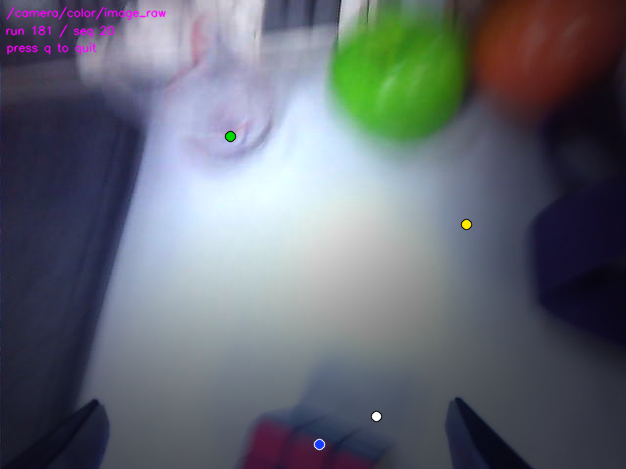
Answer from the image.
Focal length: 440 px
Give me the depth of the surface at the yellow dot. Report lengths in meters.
About 0.269 metres
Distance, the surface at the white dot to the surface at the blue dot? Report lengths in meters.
About 0.059 metres
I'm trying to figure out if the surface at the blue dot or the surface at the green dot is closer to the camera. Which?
The surface at the blue dot
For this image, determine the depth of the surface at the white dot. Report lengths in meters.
About 0.247 metres
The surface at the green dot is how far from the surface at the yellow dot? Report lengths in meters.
About 0.160 metres
